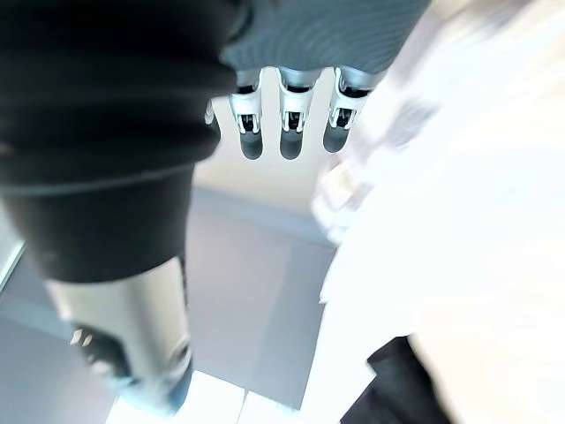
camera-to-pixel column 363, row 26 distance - 7.2 cm.
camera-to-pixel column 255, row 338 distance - 132.3 cm.
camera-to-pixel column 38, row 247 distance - 5.1 cm.
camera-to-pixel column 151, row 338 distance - 6.5 cm.
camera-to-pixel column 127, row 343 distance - 6.2 cm.
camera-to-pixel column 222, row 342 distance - 131.3 cm.
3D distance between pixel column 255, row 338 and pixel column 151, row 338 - 137.6 cm.
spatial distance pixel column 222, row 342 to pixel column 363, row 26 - 142.7 cm.
